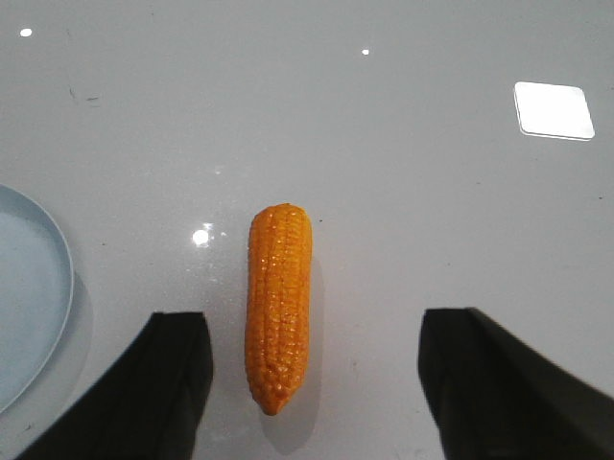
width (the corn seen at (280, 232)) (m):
0.037
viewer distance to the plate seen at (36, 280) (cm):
33.4
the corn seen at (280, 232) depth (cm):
30.8
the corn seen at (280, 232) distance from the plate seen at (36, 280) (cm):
17.7
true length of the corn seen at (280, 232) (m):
0.132
